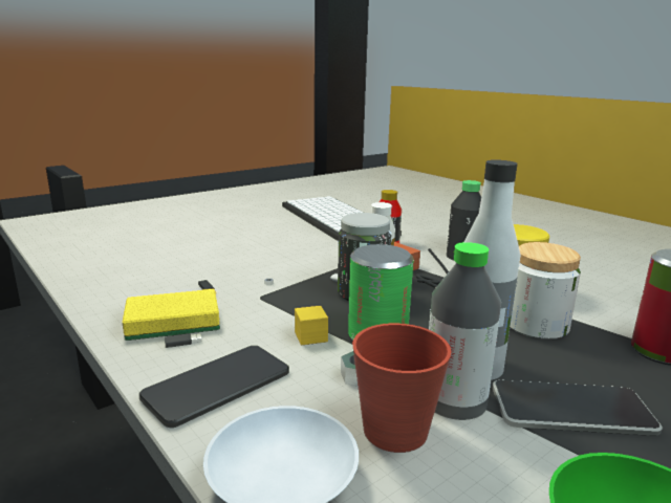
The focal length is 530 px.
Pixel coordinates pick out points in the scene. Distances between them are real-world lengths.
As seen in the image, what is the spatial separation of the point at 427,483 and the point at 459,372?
105mm

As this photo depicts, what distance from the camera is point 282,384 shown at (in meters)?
0.558

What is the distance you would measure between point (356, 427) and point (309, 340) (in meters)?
0.160

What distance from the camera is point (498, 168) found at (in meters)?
0.508

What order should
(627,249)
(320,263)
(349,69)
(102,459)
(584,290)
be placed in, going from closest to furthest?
(584,290) < (320,263) < (627,249) < (102,459) < (349,69)

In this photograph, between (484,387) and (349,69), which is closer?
(484,387)

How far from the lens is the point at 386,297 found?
23.58 inches

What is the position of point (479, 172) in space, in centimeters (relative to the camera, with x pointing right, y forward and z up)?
(40.9, 149.5, 22.5)

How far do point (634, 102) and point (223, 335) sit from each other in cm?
102.6

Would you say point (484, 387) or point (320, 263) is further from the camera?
point (320, 263)

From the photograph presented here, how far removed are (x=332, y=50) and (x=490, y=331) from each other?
1.489 m

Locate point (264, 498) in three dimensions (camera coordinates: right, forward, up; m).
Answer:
(-0.055, 0.406, -0.190)

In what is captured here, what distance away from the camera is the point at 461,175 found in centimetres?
154.5

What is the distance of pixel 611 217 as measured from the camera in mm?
1207

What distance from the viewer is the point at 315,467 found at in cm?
43.8

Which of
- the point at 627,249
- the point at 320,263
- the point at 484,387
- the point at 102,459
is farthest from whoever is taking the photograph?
the point at 102,459

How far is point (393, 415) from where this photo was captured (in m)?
0.443

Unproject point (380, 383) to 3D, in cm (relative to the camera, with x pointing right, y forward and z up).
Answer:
(3.7, 43.2, -10.8)

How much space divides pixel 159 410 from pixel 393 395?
22.6 centimetres

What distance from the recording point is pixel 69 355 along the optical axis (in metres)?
2.004

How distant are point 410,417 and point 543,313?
280mm

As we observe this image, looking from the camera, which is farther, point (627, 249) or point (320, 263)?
point (627, 249)

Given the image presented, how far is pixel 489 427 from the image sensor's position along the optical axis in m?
0.498
